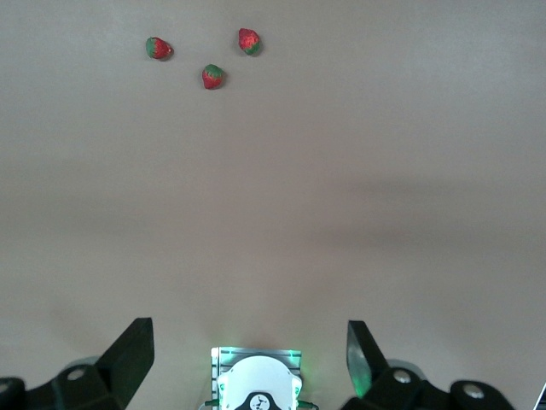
Q1. Check whether the strawberry at pixel x=213, y=74 sits less than 300 millimeters away from the jaw tips. Write 1 for yes and 0 for no.
A1. 0

